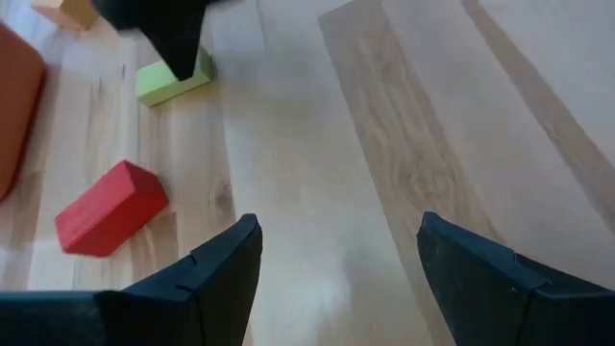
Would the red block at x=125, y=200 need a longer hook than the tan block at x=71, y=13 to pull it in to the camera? no
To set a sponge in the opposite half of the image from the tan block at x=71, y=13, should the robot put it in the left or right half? right
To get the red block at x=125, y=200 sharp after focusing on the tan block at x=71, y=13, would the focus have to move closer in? yes
